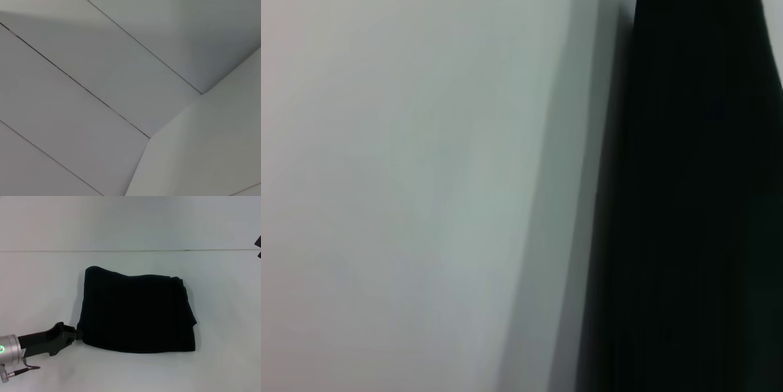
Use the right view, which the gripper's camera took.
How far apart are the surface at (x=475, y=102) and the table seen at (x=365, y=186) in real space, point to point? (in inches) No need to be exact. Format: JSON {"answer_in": 2}
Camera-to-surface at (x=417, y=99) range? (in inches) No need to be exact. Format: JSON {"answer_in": 6}
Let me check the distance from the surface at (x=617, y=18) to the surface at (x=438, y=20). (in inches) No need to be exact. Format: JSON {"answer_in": 5}
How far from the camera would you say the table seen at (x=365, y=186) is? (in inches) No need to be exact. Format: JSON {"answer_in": 6}
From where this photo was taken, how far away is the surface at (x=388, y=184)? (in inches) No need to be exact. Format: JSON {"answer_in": 6}
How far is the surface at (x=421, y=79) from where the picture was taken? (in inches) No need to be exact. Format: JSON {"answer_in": 6}
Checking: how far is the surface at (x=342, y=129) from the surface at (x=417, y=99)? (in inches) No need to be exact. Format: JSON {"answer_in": 1}
